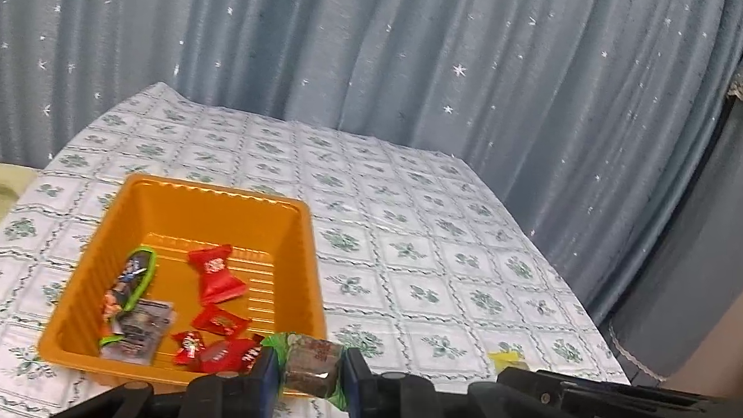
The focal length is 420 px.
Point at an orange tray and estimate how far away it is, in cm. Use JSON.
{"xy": [165, 214], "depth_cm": 47.2}
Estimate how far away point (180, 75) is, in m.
0.871
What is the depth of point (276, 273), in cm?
47.1
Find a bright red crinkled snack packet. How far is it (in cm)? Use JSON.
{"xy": [218, 286], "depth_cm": 41.5}
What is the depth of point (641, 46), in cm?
84.0
